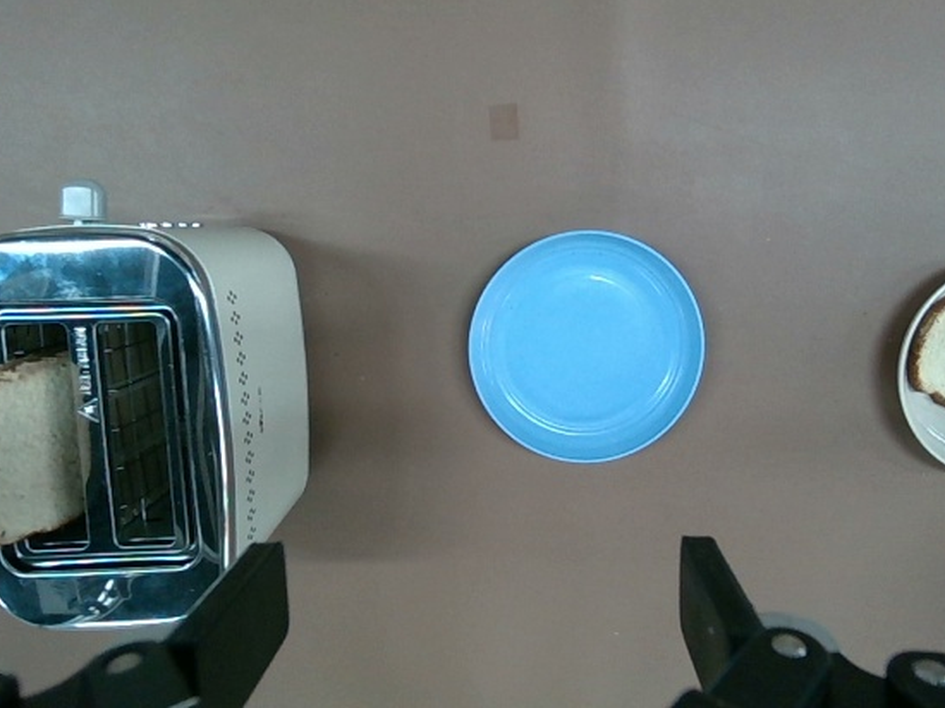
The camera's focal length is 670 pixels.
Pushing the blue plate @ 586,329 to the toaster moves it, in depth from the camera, closer
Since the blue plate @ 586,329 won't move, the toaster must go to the right in the image to meet it.
